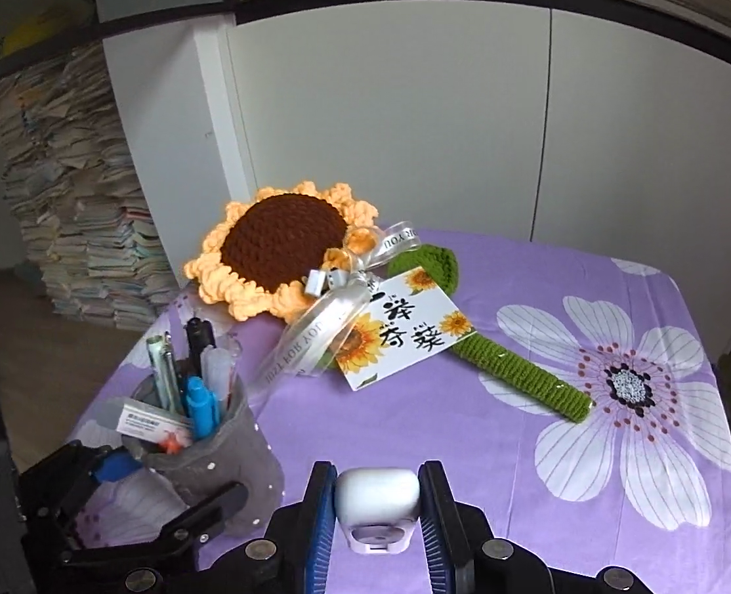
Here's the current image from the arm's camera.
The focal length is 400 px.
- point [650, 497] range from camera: 0.203 m.
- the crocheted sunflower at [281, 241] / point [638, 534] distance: 0.372 m.
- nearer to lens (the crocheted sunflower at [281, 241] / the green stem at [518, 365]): The green stem.
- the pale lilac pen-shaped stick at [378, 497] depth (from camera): 0.097 m.
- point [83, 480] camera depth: 0.169 m.
